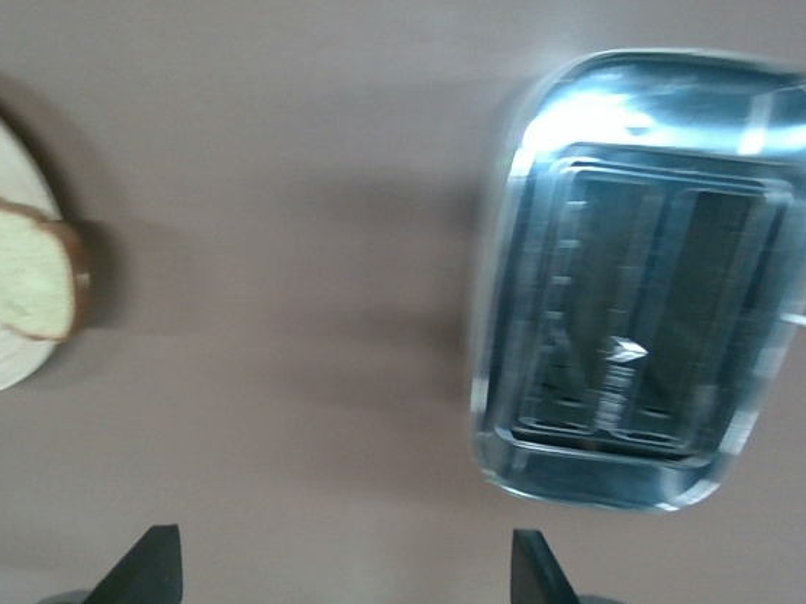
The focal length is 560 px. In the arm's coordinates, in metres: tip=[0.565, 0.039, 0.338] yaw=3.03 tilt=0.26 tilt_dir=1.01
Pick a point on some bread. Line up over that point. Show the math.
Bread: at (19, 259)
Going straight down, the gripper lands at: (417, 271)
Offset right in the picture ~ -0.328 m
Offset up in the picture ~ 0.018 m
Picture right, in the arm's axes = (cos(yaw), sin(yaw)) = (cos(3.03), sin(3.03)) = (-0.994, 0.111)
Picture up, in the arm's axes = (-sin(yaw), cos(yaw)) = (-0.111, -0.994)
Move = offset right * picture right + offset up * picture up = -0.328 * (-0.994, 0.111) + 0.018 * (-0.111, -0.994) = (0.324, -0.054) m
New position = tip + move = (0.565, 0.039) + (0.324, -0.054) = (0.889, -0.015) m
Distance to move = sqrt(0.324**2 + (-0.054)**2) = 0.328 m
Lined up before the move (within 0.02 m)? 0.328 >= 0.02, so no
